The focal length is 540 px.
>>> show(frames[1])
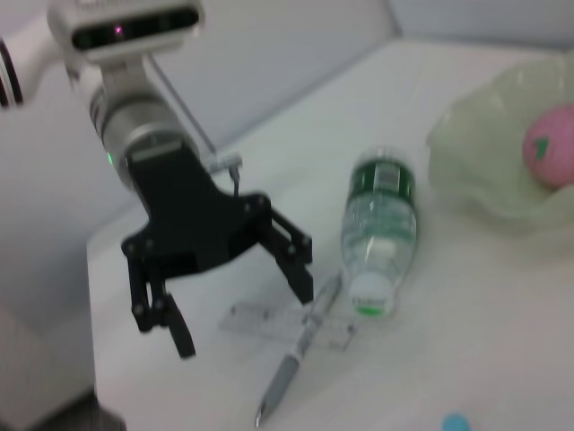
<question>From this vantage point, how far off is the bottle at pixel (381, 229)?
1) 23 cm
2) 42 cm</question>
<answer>2) 42 cm</answer>
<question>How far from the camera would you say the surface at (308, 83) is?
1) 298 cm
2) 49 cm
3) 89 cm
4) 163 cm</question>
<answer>3) 89 cm</answer>
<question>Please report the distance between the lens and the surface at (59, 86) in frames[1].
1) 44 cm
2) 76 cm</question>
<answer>2) 76 cm</answer>
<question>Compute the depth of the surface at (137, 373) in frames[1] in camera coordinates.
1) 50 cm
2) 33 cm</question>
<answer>1) 50 cm</answer>
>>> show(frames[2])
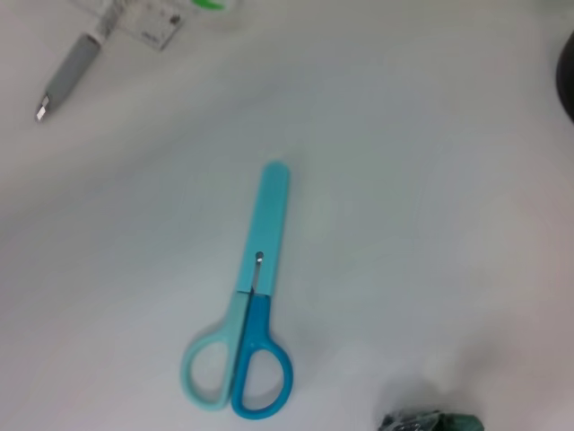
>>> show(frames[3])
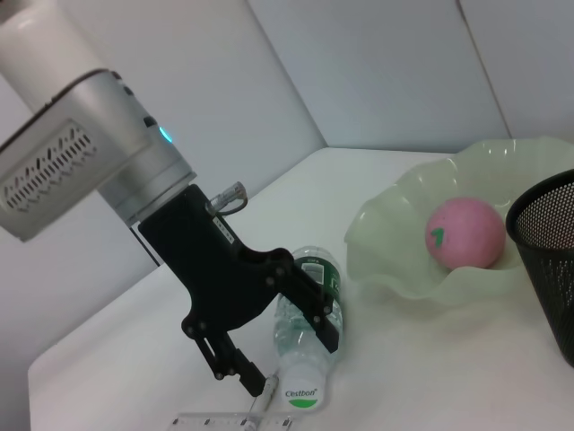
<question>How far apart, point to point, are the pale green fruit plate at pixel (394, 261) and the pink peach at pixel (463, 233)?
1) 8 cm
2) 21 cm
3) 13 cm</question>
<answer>1) 8 cm</answer>
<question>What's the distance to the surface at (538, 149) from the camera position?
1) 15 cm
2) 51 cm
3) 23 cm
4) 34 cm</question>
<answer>2) 51 cm</answer>
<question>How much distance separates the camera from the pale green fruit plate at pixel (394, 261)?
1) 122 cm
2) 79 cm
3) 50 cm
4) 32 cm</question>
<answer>3) 50 cm</answer>
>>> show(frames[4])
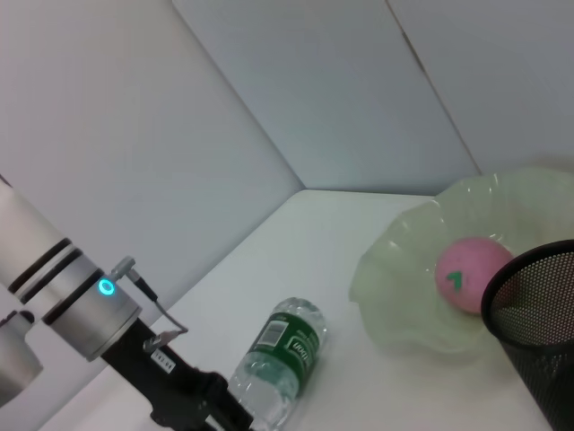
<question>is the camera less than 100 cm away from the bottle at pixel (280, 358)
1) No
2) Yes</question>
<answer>2) Yes</answer>
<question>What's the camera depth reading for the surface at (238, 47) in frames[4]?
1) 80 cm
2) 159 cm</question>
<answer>1) 80 cm</answer>
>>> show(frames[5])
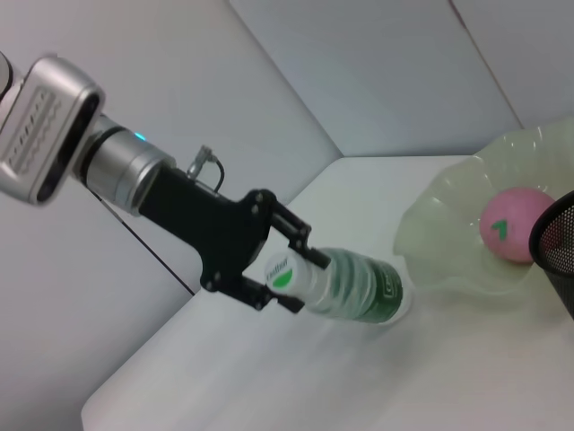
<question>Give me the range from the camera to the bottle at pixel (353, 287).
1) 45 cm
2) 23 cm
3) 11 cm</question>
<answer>1) 45 cm</answer>
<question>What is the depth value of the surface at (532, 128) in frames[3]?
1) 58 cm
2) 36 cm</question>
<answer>1) 58 cm</answer>
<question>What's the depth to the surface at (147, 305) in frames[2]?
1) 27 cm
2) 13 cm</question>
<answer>1) 27 cm</answer>
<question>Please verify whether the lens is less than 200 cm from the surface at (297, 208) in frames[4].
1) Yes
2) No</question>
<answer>1) Yes</answer>
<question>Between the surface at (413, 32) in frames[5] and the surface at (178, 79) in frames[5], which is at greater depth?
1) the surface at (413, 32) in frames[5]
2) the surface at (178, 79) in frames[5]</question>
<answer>2) the surface at (178, 79) in frames[5]</answer>
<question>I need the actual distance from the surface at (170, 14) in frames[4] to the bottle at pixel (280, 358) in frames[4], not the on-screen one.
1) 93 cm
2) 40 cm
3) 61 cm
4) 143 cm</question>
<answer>3) 61 cm</answer>
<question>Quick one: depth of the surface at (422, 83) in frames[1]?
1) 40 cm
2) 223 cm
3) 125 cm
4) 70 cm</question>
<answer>4) 70 cm</answer>
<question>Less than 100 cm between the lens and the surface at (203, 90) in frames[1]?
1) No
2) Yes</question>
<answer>2) Yes</answer>
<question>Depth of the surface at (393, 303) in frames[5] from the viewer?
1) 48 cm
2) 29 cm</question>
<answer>1) 48 cm</answer>
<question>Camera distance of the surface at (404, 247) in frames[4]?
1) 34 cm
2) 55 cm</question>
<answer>2) 55 cm</answer>
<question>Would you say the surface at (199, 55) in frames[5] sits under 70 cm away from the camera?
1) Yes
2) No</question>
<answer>2) No</answer>
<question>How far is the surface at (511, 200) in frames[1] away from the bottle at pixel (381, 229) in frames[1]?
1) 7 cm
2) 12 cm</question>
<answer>2) 12 cm</answer>
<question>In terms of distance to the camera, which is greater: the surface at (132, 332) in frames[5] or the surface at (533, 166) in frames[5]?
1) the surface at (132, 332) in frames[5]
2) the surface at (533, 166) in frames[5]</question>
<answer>1) the surface at (132, 332) in frames[5]</answer>
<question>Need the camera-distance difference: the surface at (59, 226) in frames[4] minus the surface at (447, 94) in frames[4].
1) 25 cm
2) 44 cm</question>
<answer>1) 25 cm</answer>
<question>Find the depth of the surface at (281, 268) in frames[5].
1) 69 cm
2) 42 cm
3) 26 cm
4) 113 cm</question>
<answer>2) 42 cm</answer>
